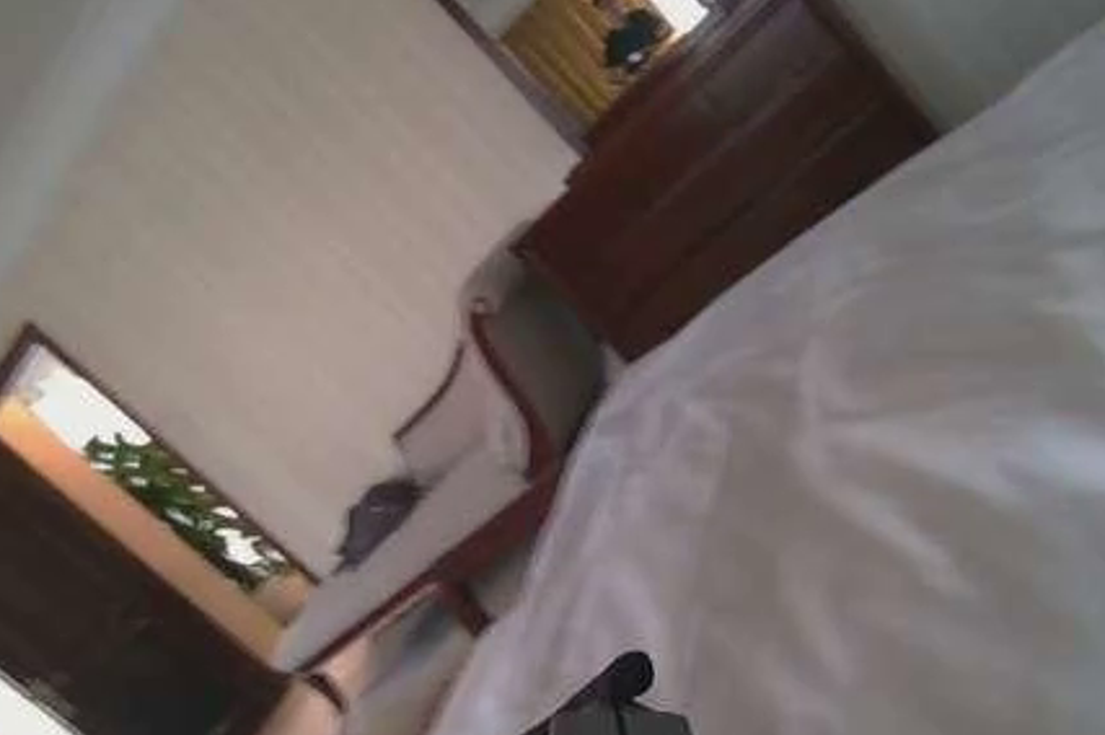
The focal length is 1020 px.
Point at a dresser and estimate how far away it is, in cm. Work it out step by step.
Location: (769, 120)
Edge pixels: (553, 280), (865, 49)
Size in pixels = sqrt((865 - 553)**2 + (280 - 49)**2) = 388 px
True size ~ 112.4 cm
Depth = focal length * true size / size in pixels = 1020 * 112.4 / 388 = 295.5 cm
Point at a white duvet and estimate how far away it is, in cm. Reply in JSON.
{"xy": [1005, 508], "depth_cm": 65.2}
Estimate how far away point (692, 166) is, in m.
2.959
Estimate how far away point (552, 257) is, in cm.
321.8
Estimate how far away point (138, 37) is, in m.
3.623
